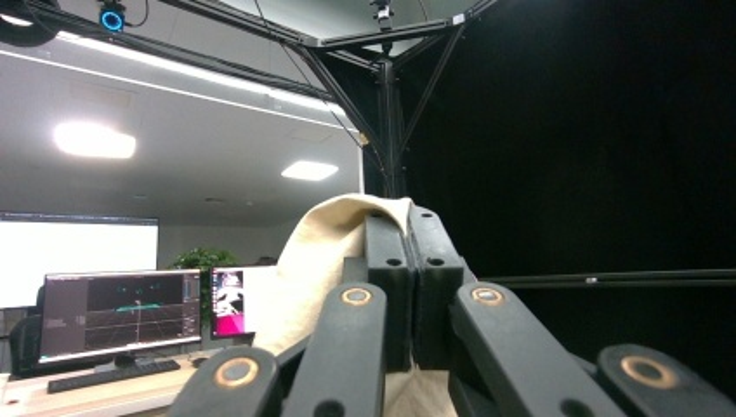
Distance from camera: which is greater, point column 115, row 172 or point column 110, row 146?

point column 115, row 172

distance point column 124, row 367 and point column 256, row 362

202 centimeters

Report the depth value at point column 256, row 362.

6 centimeters

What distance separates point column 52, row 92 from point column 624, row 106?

383 centimeters

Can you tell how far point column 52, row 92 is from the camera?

299 centimeters

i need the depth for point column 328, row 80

158 centimeters

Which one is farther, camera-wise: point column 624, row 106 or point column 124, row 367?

point column 124, row 367

